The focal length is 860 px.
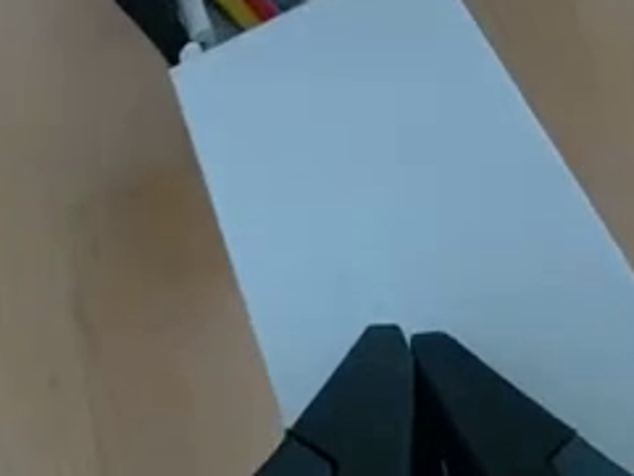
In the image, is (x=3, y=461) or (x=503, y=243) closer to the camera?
(x=503, y=243)

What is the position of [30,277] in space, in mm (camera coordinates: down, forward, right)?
(10, 221, -74)

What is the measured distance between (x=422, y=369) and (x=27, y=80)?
0.199 metres

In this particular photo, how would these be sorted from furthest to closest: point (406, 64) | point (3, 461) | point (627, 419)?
point (3, 461), point (406, 64), point (627, 419)

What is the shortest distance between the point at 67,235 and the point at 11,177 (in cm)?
2.9

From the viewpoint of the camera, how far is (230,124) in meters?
0.149

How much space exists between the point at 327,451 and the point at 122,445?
0.435ft

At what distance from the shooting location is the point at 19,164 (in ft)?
0.786

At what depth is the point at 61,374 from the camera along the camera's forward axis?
20.6 centimetres

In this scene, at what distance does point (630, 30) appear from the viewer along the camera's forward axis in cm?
20.5

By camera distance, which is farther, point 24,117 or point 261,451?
point 24,117

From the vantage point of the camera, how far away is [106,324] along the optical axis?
0.684ft

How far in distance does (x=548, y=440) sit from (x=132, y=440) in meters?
0.137

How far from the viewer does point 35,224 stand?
0.750 ft

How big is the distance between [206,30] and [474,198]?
0.067 metres

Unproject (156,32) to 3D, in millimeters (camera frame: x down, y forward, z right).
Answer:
(-40, 166, -31)

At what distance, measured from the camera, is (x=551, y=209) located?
12.6cm

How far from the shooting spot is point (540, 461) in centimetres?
7.0

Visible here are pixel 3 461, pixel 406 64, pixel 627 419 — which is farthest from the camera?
pixel 3 461

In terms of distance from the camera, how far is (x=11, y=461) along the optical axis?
199mm

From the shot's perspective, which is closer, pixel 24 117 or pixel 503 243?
pixel 503 243

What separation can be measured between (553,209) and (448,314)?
22 millimetres

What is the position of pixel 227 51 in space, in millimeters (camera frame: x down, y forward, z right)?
(-35, 158, -17)
